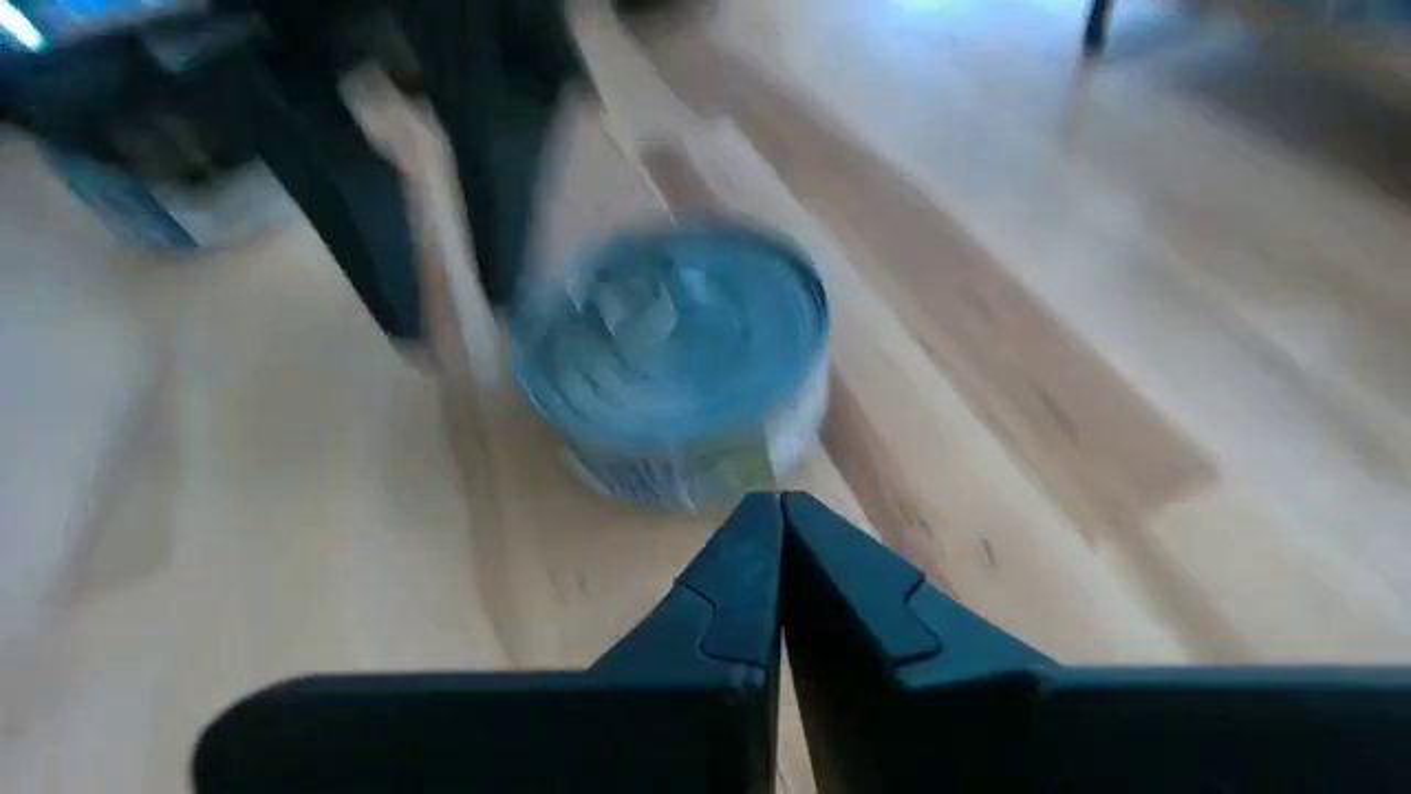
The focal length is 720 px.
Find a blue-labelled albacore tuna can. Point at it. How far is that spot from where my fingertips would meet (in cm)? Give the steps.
Where the fingertips would meet: pixel (789, 520), depth ≈ 10.9 cm
Blue-labelled albacore tuna can: pixel (673, 351), depth ≈ 18.1 cm
Ahead = object depth - fingertip depth = 18.1 - 10.9 = 7.2 cm
Right of the fingertips ≈ -2.2 cm
Down from the fingertips ≈ -3.0 cm
Distance = √(ahead² + right² + down²) = √(7.2² + (-2.2)² + (-3.0)²) = 8.1 cm
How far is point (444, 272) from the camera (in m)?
0.27
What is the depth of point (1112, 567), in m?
0.17
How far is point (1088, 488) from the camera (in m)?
0.18
